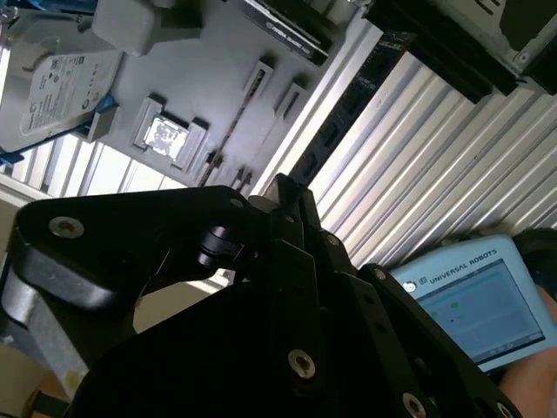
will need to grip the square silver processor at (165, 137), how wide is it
Approx. 1.4 inches.

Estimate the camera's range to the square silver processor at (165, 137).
Approx. 13.4 inches.

